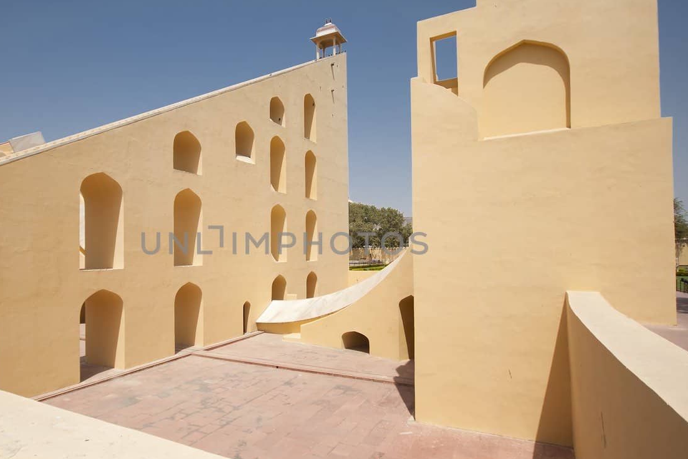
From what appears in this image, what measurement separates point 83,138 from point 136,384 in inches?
198

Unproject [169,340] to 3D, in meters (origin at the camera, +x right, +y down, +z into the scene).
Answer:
(-4.34, 2.76, 10.31)

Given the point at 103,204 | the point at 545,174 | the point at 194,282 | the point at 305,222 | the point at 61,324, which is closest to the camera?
the point at 545,174

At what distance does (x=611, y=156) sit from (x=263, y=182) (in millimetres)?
10409

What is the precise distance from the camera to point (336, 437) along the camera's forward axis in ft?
20.0

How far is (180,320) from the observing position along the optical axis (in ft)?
39.9

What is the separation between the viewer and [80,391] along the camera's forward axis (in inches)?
302

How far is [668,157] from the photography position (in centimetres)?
574

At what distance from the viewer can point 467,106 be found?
6451mm

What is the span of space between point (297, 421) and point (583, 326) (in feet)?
14.2

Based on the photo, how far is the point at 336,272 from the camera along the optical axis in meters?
20.4

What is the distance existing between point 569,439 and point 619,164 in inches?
139

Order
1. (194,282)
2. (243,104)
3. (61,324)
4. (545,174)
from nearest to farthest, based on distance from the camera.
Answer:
(545,174) < (61,324) < (194,282) < (243,104)

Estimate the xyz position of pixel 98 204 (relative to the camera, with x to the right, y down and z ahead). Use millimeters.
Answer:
(-5739, -593, 9560)

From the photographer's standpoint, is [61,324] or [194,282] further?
[194,282]

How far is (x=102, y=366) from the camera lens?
9311 mm

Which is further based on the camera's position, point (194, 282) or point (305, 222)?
point (305, 222)

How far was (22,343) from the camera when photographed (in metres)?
6.99

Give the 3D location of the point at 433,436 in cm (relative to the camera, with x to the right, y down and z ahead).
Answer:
(120, 288, 629)

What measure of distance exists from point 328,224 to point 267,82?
6.85 metres

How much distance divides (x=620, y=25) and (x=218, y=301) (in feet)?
34.4

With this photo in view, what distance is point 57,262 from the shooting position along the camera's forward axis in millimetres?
7673
